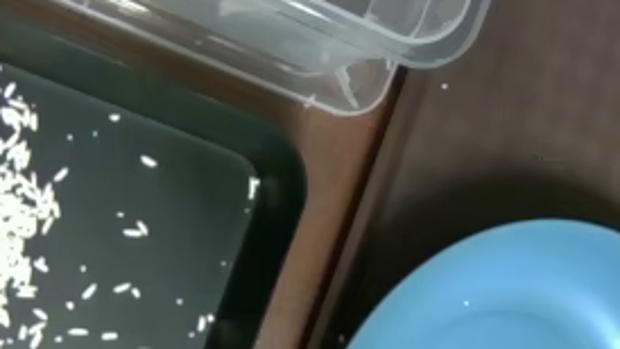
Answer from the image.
From this vantage point, how far off is pixel (87, 48)? Answer in a sentence.
The z-distance from the camera to pixel (87, 48) is 28.4 centimetres.
Is the distance from the camera to pixel (261, 327) smaller than the distance from the camera to pixel (489, 28)? Return a boolean.
True
For this image, determine the depth of pixel (191, 116). Answer in a sentence.
Pixel (191, 116) sits 29.5 centimetres from the camera.
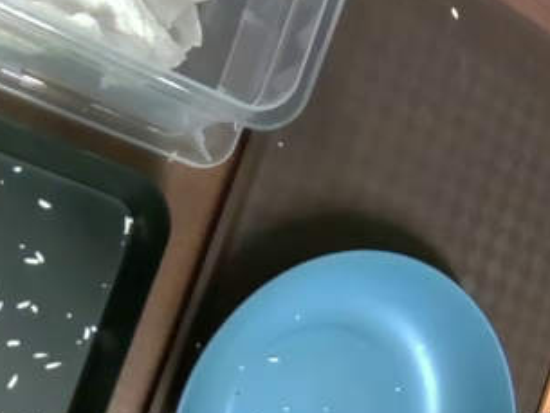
From this vantage point, how far off is pixel (300, 123)? Answer in a sentence.
The z-distance from the camera to pixel (300, 123) is 34.2 centimetres.
For this image, determine the depth of pixel (233, 238). Answer in a sentence.
Pixel (233, 238) sits 31.7 centimetres from the camera.
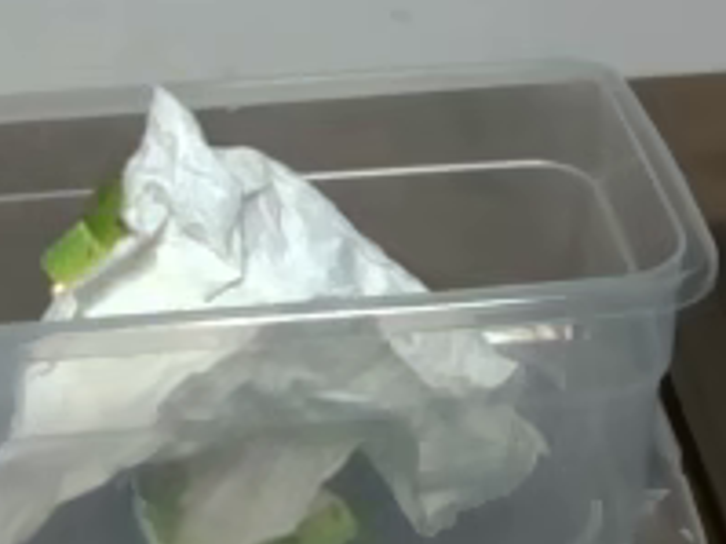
From this vantage point, how far off is pixel (60, 231)? Answer in a sentence.
The z-distance from the camera to pixel (60, 231) is 37.4 centimetres.
For this image, determine the depth of pixel (249, 418). Answer in a sentence.
Pixel (249, 418) sits 27.5 centimetres from the camera.
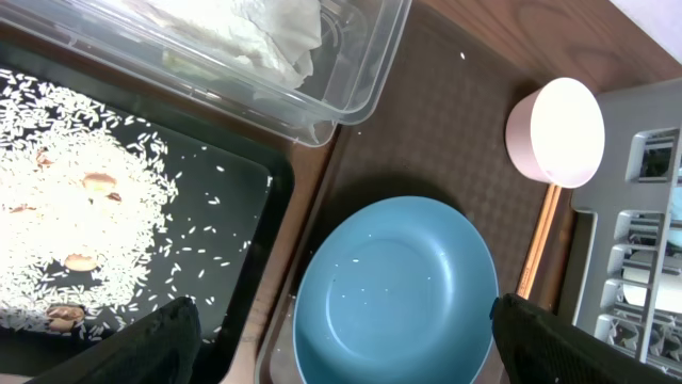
From this vantage point, how far off is pixel (51, 347)? Answer in a sentence.
The z-distance from the camera to pixel (51, 347) is 23.8 centimetres.
For this image, determine the depth of pixel (579, 268). Answer in a sentence.
Pixel (579, 268) sits 40.9 centimetres from the camera.
